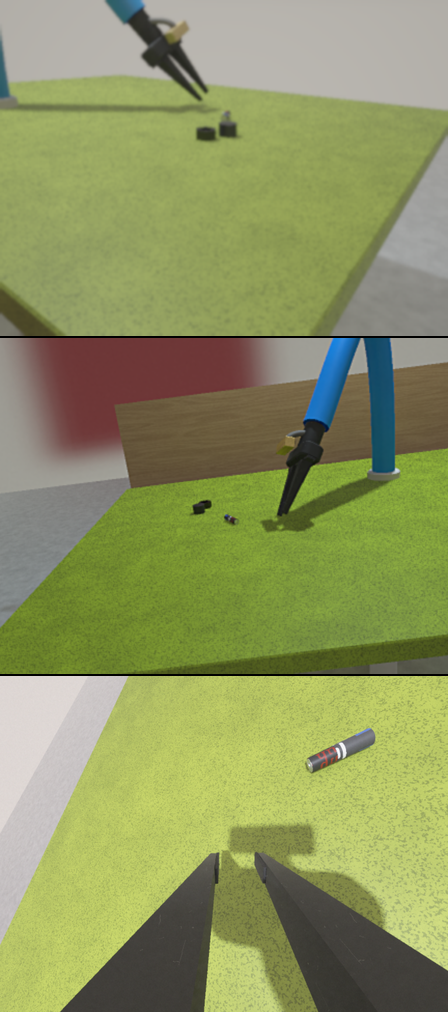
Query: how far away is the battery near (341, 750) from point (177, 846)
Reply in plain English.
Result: They're about 7.3 in apart.
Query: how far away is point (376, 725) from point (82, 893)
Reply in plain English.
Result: They're about 15.6 in apart.
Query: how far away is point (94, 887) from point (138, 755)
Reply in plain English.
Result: They're about 9.0 in apart.
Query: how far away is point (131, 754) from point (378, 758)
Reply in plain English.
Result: They're about 14.2 in apart.
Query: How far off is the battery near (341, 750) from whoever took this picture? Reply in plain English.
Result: I'd say 5.8 in.
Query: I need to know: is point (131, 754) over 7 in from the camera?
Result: yes
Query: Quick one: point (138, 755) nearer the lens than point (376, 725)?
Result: no
